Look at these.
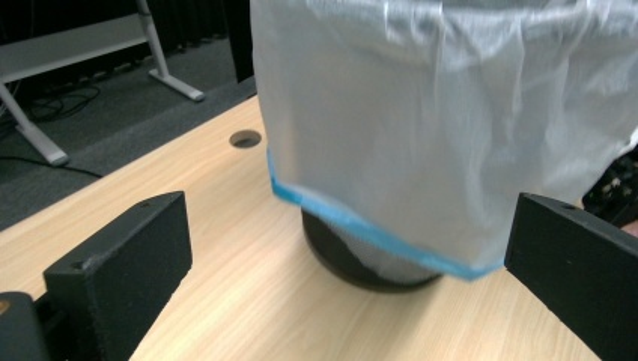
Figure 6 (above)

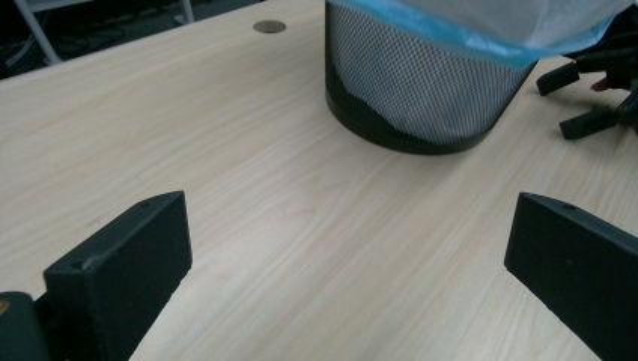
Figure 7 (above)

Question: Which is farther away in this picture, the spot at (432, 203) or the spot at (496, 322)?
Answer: spot at (432, 203)

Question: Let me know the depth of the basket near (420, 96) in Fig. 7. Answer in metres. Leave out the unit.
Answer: 0.270

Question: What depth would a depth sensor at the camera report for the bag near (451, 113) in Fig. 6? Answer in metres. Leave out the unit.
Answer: 0.154

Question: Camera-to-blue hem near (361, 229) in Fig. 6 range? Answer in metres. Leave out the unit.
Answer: 0.224

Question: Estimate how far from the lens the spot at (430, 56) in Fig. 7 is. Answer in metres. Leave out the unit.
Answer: 0.243

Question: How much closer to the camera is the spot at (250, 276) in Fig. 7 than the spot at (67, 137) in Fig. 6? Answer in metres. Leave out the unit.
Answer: 1.365

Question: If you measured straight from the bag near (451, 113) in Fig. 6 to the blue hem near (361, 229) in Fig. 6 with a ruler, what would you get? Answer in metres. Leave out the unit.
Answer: 0.102

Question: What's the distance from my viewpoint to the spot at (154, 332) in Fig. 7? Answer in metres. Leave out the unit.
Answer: 0.188

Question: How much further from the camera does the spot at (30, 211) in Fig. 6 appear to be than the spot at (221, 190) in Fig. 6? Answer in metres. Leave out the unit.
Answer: 0.824

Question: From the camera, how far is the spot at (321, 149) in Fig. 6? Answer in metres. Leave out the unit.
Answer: 0.210

